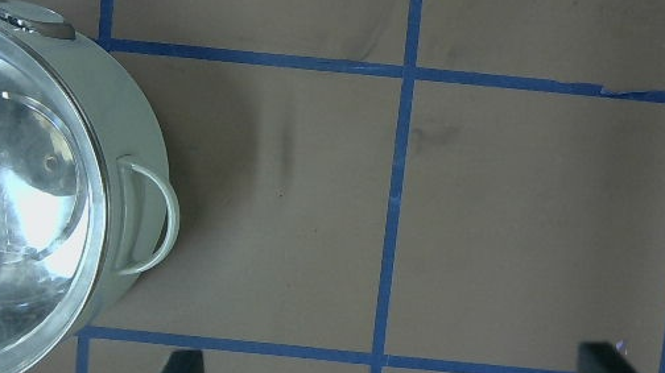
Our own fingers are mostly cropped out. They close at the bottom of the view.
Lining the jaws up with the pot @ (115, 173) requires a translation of 15 centimetres to the left and 2 centimetres up.
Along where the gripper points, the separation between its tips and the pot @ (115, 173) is 21 centimetres.
